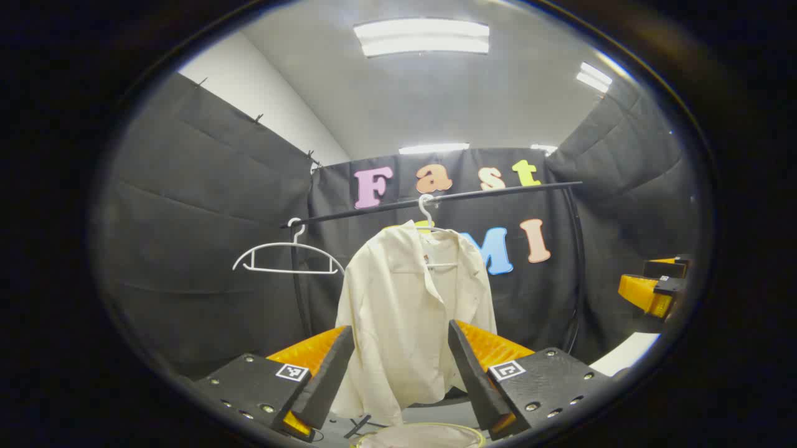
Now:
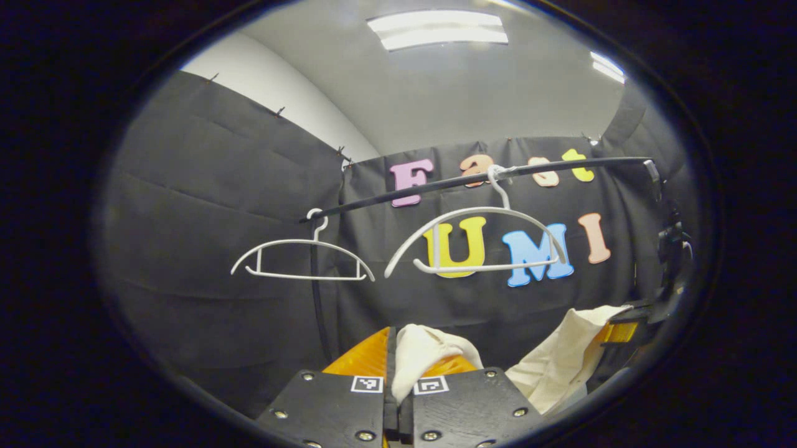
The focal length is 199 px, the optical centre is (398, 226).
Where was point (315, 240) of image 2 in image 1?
[295, 243]
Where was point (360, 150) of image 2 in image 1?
[329, 152]
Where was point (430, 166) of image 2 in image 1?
[390, 173]
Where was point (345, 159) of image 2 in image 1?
[314, 162]
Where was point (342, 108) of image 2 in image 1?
[314, 109]
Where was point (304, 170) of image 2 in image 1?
[278, 175]
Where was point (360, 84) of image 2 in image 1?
[334, 87]
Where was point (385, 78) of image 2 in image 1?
[359, 82]
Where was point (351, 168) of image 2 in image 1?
[319, 171]
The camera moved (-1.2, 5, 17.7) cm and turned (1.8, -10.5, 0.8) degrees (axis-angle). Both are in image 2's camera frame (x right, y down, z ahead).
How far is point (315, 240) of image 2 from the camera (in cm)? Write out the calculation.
Match in image 1: (295, 243)
Lens distortion: too large to triangulate
Depth ≈ 49.5 cm
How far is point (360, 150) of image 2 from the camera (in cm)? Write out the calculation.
Match in image 1: (329, 152)
Lens distortion: too large to triangulate
Depth ≈ 221.3 cm
